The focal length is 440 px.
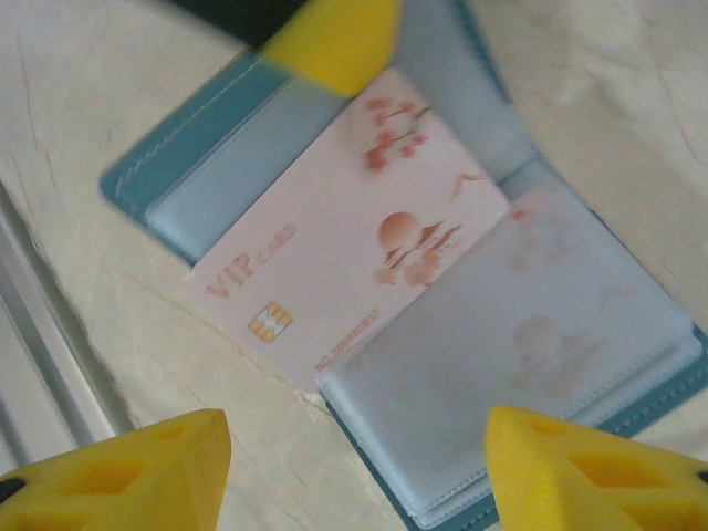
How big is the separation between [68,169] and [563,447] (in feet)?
0.663

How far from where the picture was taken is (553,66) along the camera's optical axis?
0.458 ft

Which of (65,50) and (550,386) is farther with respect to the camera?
(65,50)

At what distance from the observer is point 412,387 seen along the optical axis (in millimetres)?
129

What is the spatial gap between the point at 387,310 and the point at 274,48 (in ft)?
0.255

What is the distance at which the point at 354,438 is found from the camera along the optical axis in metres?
0.133

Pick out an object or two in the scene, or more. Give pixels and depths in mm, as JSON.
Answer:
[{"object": "pale VIP credit card", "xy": [332, 260], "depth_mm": 124}, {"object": "teal card holder", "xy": [575, 365], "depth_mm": 123}]

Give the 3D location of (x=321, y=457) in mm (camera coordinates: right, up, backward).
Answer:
(-9, -65, -147)

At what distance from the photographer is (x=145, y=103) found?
17.5 centimetres

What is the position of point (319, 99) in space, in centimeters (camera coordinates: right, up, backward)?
(-0.8, 4.4, -11.2)

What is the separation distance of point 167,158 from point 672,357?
15.0 cm

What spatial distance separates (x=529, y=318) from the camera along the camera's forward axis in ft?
0.405

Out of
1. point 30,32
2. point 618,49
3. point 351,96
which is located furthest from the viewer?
point 30,32

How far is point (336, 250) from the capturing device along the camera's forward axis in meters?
0.124

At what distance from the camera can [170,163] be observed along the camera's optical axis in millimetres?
111

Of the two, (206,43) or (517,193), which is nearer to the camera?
(517,193)

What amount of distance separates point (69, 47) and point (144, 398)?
153 mm

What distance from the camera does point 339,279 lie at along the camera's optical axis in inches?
4.97
